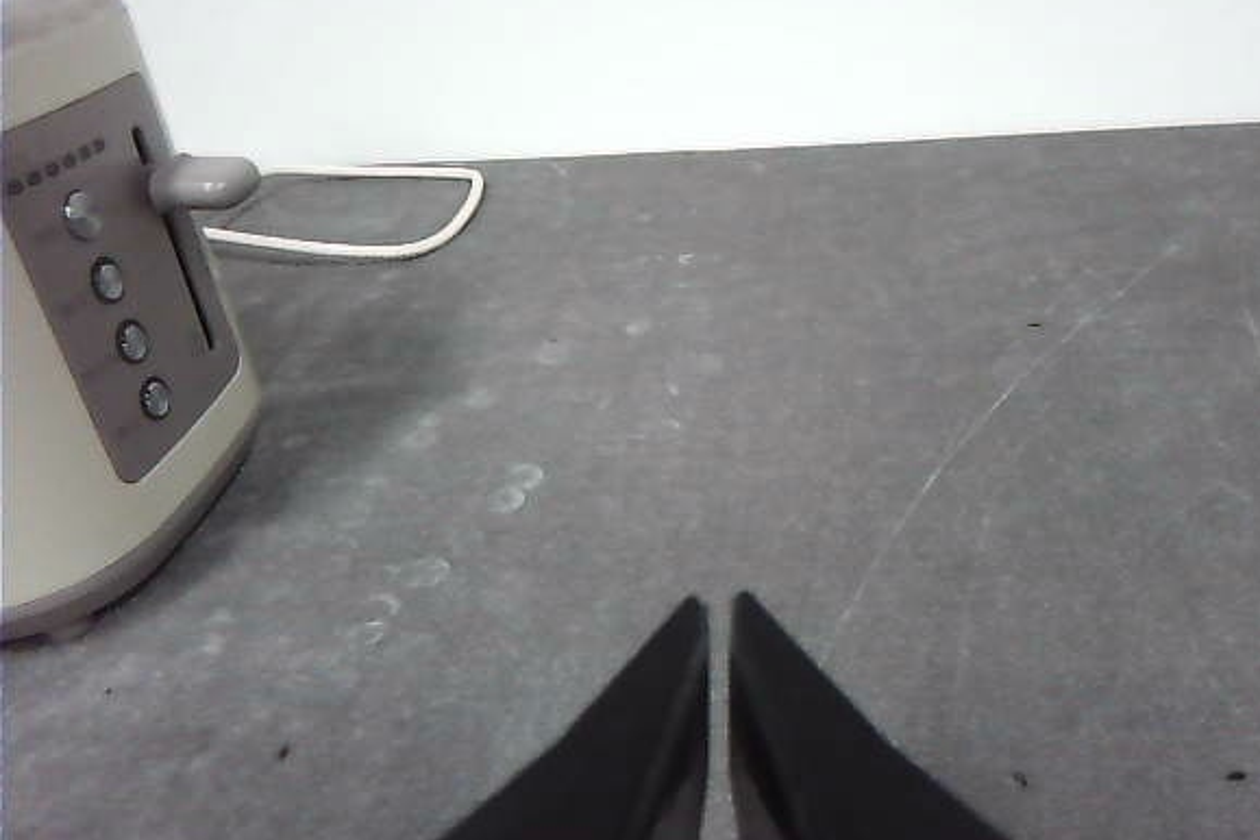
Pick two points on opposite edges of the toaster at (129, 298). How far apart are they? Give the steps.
Physical size ~ 18.4 cm
Edge pixels: (129, 18), (129, 588)
Apparent size = 588 - 18 = 570 px
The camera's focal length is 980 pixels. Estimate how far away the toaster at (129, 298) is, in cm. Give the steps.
Distance = focal length * physical size / apparent size = 980 * 18.4 / 570 = 31.6 cm
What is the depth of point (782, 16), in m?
0.66
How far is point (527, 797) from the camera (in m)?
0.08
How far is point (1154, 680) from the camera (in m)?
0.28
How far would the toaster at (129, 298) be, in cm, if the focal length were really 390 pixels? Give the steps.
Distance = focal length * physical size / apparent size = 390 * 18.4 / 570 = 12.6 cm
